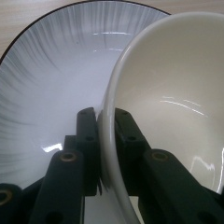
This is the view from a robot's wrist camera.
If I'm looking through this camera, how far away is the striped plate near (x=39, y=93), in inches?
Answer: ~4.9in
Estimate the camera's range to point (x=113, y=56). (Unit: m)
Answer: ~0.159m
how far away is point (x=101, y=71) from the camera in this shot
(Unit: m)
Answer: ~0.154m
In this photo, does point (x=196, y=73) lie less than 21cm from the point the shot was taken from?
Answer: Yes
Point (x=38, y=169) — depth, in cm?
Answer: ~11.0cm
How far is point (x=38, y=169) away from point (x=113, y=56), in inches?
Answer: ~3.9in
